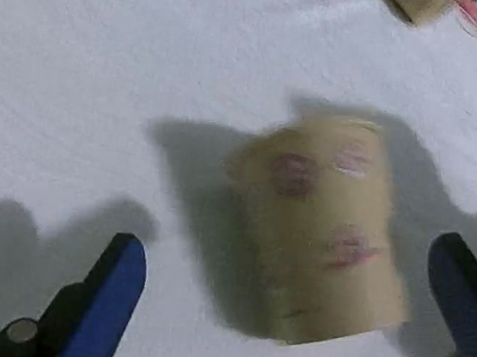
1. Which side edge, left or right, would the brown paper cup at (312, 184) leave the frame through if it took the longest horizontal path out?
left
2. If the brown paper cup slid sideways at a constant speed, which way, right or left, would get it out of the photo sooner?
right
